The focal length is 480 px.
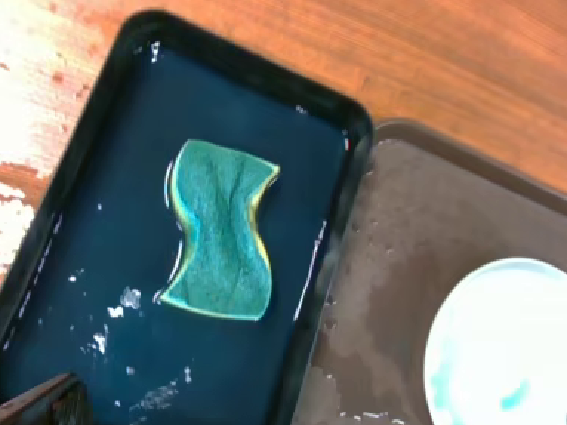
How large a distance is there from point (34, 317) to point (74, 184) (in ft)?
0.29

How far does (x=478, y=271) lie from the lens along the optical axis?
39.4cm

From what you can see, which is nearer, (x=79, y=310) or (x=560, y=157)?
(x=79, y=310)

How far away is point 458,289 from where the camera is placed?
1.277ft

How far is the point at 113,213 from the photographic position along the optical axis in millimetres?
334

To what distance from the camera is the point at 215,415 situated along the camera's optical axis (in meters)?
0.33

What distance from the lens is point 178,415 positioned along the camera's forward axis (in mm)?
320

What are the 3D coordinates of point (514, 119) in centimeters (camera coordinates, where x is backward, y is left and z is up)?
(-44.3, -22.1, 9.0)

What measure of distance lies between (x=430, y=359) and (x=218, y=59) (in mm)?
280

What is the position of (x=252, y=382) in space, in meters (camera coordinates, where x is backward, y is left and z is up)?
(-0.335, 0.021, -0.119)

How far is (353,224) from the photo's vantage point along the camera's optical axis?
1.243 ft

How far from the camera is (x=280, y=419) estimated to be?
12.48 inches

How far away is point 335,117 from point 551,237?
23.8 cm

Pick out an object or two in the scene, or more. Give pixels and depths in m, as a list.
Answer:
- black tray (80, 259): 0.324 m

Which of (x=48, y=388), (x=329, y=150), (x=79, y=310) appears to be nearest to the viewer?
(x=48, y=388)

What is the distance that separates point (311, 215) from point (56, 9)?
0.751ft

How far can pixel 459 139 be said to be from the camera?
423 mm

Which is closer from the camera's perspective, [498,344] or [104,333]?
[104,333]
